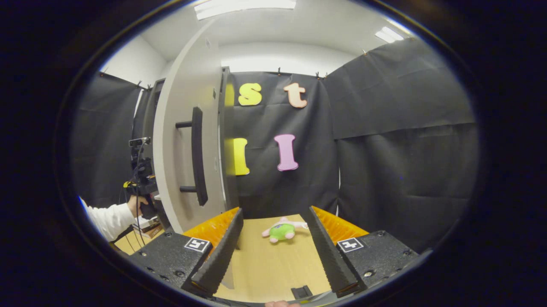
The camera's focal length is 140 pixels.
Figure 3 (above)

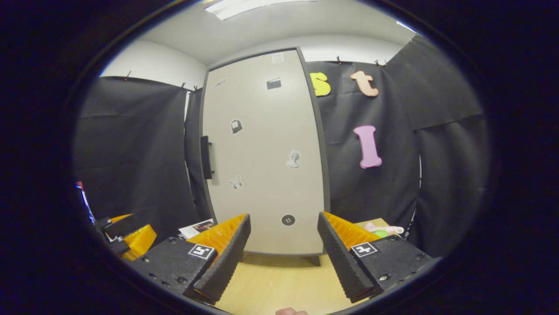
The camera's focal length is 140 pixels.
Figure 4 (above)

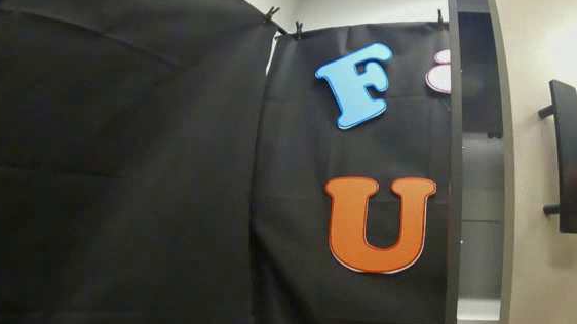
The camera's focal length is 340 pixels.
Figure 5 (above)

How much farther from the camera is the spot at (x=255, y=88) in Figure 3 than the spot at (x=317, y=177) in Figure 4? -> 66.4 cm
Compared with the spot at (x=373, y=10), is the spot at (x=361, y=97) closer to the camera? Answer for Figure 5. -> yes
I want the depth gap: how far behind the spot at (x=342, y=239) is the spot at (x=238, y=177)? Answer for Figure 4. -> 30.6 cm
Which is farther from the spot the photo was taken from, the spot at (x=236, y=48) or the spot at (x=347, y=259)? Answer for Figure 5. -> the spot at (x=236, y=48)
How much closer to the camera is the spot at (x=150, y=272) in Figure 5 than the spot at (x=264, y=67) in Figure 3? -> 29.7 cm
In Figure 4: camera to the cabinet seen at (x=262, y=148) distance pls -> 37.7 cm
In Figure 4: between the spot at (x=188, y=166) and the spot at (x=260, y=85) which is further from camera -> the spot at (x=188, y=166)
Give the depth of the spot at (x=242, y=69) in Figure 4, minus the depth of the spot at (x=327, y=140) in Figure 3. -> -65.0 cm
